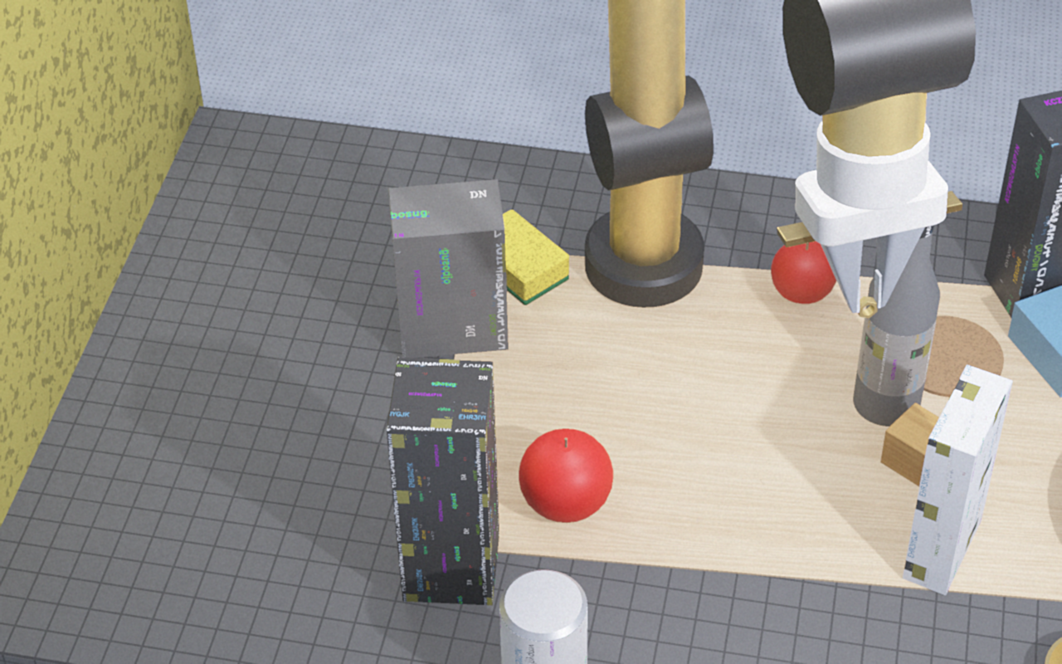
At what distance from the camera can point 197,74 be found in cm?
215.5

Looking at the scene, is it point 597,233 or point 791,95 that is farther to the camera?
point 791,95

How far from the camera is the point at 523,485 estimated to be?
1761mm

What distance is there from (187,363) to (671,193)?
0.466 metres

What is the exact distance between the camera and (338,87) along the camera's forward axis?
3496 millimetres

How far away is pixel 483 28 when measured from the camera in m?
3.599

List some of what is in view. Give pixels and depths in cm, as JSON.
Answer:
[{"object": "bottle", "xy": [898, 341], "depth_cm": 177.9}]

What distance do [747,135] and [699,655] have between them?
1811 millimetres

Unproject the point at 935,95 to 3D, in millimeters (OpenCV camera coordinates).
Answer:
(662, -387, 3461)

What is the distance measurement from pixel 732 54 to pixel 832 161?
2.234 metres

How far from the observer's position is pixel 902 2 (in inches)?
50.06

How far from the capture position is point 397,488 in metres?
1.627

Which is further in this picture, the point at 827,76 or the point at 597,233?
the point at 597,233

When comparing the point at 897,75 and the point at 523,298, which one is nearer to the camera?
the point at 897,75

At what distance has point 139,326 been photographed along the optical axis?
77.07 inches

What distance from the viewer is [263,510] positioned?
180.5cm

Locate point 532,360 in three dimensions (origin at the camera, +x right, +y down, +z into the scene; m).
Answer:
(0.001, 0.026, 1.918)

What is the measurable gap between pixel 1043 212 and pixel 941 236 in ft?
0.632
